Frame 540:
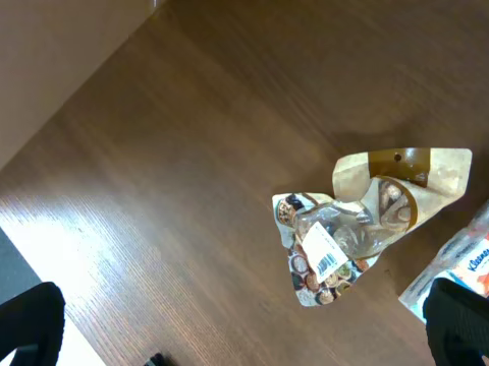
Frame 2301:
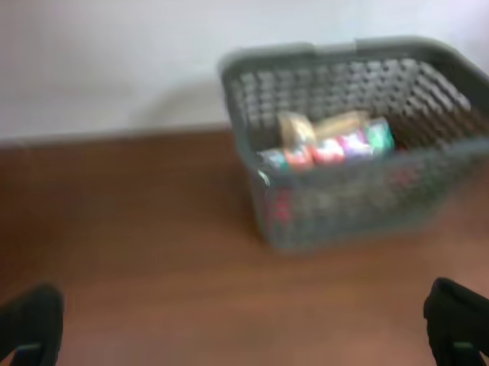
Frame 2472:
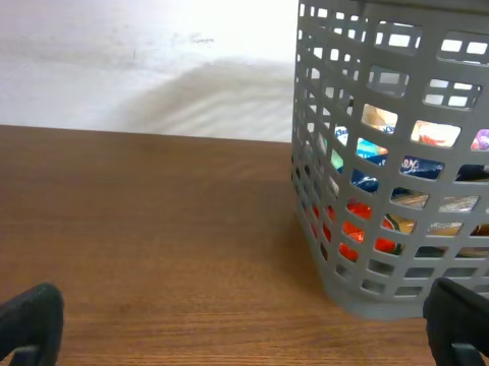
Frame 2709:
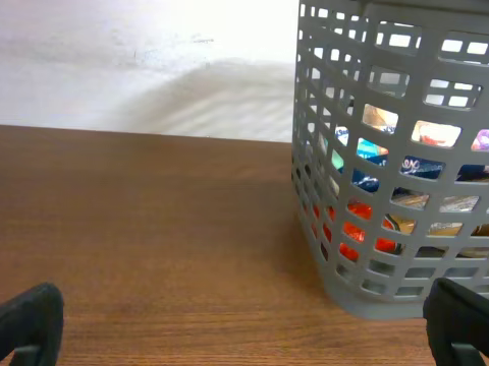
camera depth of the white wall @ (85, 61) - 0.55 m.
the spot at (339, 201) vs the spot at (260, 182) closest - The spot at (339, 201).
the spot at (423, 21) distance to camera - 0.15 m.
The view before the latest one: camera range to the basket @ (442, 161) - 0.18 m.
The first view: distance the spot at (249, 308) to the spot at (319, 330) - 0.08 m.
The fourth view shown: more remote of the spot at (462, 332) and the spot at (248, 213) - The spot at (248, 213).
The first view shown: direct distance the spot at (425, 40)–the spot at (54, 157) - 0.53 m.
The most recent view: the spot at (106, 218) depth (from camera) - 0.39 m.
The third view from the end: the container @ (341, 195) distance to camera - 0.49 m.
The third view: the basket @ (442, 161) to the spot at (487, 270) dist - 0.13 m.
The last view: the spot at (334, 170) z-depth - 0.25 m.
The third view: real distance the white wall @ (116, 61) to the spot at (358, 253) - 0.49 m.
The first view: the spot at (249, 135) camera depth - 0.43 m.
